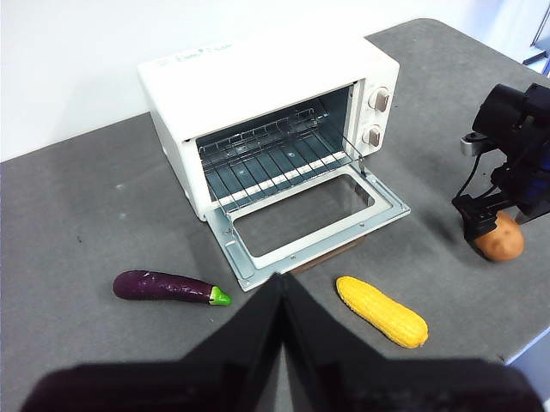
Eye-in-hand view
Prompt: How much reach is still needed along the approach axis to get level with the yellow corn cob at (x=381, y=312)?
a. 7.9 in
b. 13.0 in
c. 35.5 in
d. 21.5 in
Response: b

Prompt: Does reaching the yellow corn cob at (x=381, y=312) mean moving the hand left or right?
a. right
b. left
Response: a

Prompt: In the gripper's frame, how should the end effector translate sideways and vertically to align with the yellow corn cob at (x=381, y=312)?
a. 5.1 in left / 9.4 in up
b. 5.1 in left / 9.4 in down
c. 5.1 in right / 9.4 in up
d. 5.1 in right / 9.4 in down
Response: d

